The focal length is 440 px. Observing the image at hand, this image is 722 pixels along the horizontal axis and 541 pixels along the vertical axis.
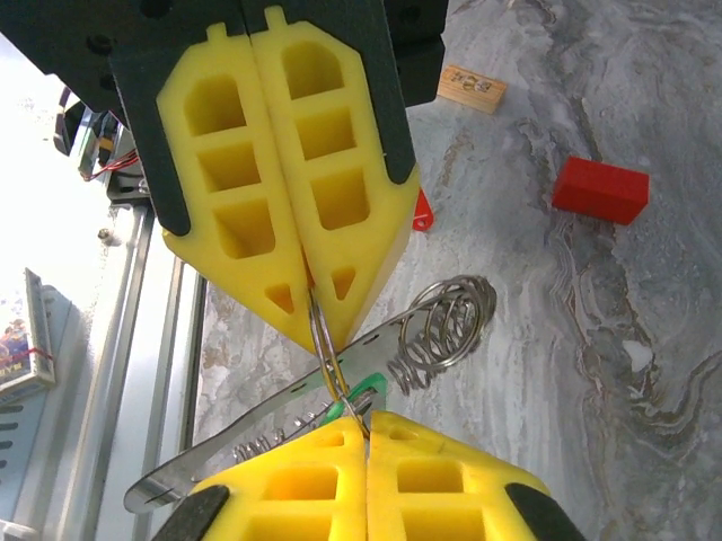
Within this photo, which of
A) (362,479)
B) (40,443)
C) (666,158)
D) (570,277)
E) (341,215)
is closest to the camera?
(362,479)

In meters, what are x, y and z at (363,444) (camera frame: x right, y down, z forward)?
(0.000, 0.030, 0.077)

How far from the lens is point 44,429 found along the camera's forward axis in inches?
10.77

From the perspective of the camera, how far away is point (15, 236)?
1.133 feet

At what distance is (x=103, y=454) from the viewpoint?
0.873ft

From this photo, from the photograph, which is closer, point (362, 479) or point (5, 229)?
point (362, 479)

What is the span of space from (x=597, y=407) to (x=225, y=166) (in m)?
0.278

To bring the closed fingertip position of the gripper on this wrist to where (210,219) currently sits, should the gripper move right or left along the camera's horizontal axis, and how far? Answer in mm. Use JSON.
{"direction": "left", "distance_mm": 30}

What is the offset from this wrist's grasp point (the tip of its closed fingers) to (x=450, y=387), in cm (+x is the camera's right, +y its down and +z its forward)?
(5.6, 3.9, 18.9)

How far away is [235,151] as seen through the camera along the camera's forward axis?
0.084 m

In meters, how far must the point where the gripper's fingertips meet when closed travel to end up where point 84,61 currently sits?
0.104

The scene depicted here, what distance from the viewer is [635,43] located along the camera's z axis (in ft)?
1.481

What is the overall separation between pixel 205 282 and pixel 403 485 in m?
0.284

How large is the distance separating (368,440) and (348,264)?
33 mm

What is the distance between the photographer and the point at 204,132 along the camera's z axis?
88 millimetres

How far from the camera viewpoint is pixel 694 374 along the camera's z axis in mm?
284

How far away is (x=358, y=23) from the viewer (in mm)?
83

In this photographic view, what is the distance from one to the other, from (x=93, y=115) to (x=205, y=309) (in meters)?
0.247

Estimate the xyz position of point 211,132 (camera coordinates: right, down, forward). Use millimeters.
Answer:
(-31, -28, 90)

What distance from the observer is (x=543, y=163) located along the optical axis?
1.225 ft

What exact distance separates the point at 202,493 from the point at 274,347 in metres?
0.238

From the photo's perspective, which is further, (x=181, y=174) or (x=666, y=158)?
(x=666, y=158)

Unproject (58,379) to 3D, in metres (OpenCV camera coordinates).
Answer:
(-0.202, 0.072, 0.289)

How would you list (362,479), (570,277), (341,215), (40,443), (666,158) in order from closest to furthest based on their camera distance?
1. (362,479)
2. (341,215)
3. (40,443)
4. (570,277)
5. (666,158)

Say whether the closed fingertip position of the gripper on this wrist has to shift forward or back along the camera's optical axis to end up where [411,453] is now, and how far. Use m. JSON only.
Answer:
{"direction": "back", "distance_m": 0.020}

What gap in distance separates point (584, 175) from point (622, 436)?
184 mm

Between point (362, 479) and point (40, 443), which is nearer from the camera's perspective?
point (362, 479)
